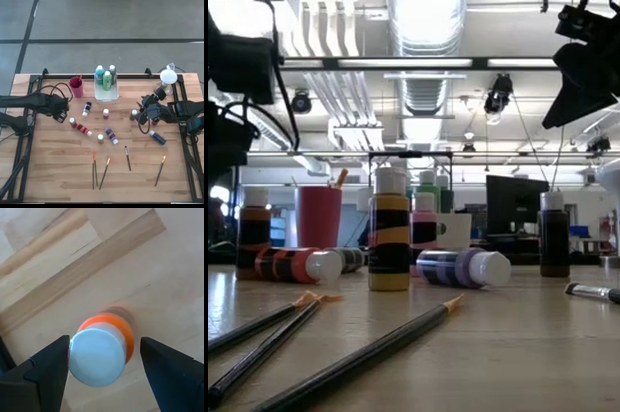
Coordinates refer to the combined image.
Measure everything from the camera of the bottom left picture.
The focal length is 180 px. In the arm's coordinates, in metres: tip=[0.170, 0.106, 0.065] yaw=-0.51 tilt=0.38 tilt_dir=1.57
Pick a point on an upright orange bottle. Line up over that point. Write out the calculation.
Upright orange bottle: pixel (103, 351)
Where the gripper would land: (105, 343)
Offset right in the image ≈ 0.002 m
Offset up in the image ≈ 0.002 m
Image right, in the arm's axes = (cos(yaw), sin(yaw)) = (cos(-0.51), sin(-0.51)) = (0.873, -0.488)
Image up, in the arm's axes = (-sin(yaw), cos(yaw)) = (0.488, 0.873)
Move = offset right × image right + offset up × image up = 0.002 × (0.873, -0.488) + 0.002 × (0.488, 0.873) = (0.003, 0.001) m
Goal = tip + move = (0.170, 0.106) + (0.003, 0.001) = (0.173, 0.107) m
Length of the move = √(0.003² + 0.001²) = 0.003 m
Lined up before moving (within 0.02 m)? 0.003 < 0.02, so yes
